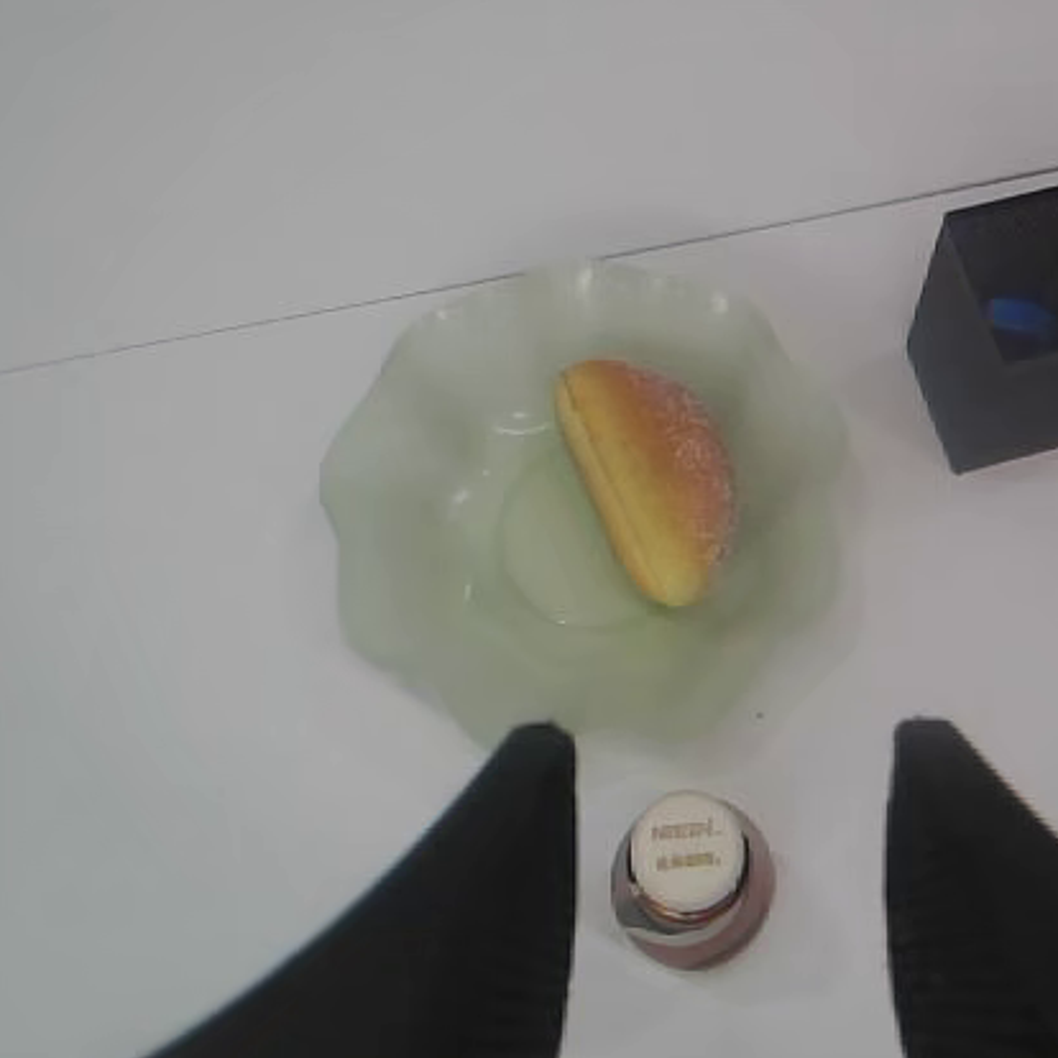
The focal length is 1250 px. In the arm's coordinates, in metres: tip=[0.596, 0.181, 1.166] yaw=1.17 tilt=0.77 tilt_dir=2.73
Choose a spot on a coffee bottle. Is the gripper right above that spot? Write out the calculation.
Coffee bottle: pixel (691, 877)
Going straight down, the gripper lands at: (711, 960)
Error right in the image ≈ -0.006 m
Error up in the image ≈ 0.018 m
Image right, in the arm's axes = (cos(yaw), sin(yaw)) = (cos(1.17), sin(1.17)) = (0.390, 0.921)
Image up, in the arm's axes = (-sin(yaw), cos(yaw)) = (-0.921, 0.390)
Move = error right × image right + error up × image up = -0.006 × (0.390, 0.921) + 0.018 × (-0.921, 0.390) = (-0.019, 0.001) m
Goal = tip + move = (0.596, 0.181) + (-0.019, 0.001) = (0.577, 0.182) m
Length of the move = √((-0.019)² + 0.001²) = 0.019 m
Lined up (within 0.02 m)? 0.019 < 0.02, so yes
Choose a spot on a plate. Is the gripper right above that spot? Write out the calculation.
Plate: pixel (402, 525)
Going straight down, the gripper lands at: (711, 960)
Error right in the image ≈ -0.131 m
Error up in the image ≈ 0.171 m
Image right, in the arm's axes = (cos(yaw), sin(yaw)) = (cos(1.17), sin(1.17)) = (0.390, 0.921)
Image up, in the arm's axes = (-sin(yaw), cos(yaw)) = (-0.921, 0.390)
Move = error right × image right + error up × image up = -0.131 × (0.390, 0.921) + 0.171 × (-0.921, 0.390) = (-0.209, -0.054) m
Goal = tip + move = (0.596, 0.181) + (-0.209, -0.054) = (0.387, 0.127) m
Length of the move = √((-0.209)² + (-0.054)²) = 0.216 m
Lined up (within 0.02 m)? 0.216 ≥ 0.02, so no
